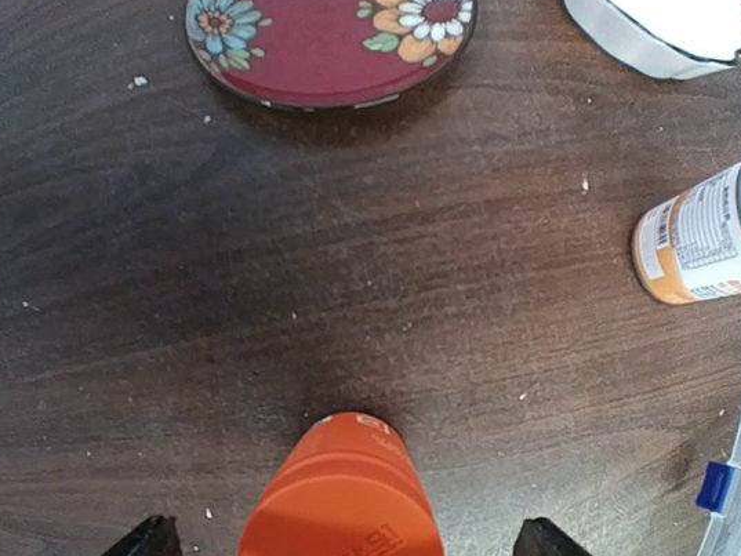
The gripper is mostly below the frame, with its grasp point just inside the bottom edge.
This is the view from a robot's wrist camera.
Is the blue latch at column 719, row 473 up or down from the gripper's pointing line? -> Down.
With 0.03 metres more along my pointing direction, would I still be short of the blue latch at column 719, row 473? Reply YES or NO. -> YES.
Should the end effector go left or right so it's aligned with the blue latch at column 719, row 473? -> Right.
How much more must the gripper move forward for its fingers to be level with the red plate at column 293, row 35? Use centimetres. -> 20 centimetres.
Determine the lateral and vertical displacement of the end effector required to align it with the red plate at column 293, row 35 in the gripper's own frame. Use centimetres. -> Left by 3 centimetres and up by 13 centimetres.
